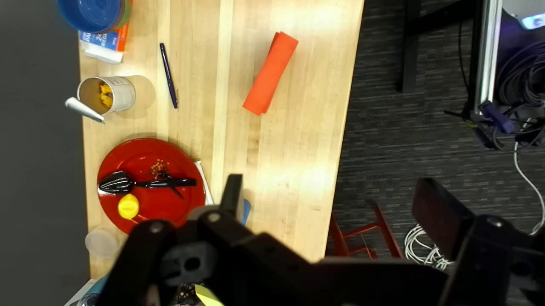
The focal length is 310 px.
Suppose I mirror this picture across its horizontal axis. Would the yellow lemon then appear on the right or left? Answer in JSON. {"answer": "left"}
In a horizontally flipped print of this photo, which half, right or left, should you tell a friend to check for the part of the red plate located at column 137, row 157? Answer in JSON. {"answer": "right"}
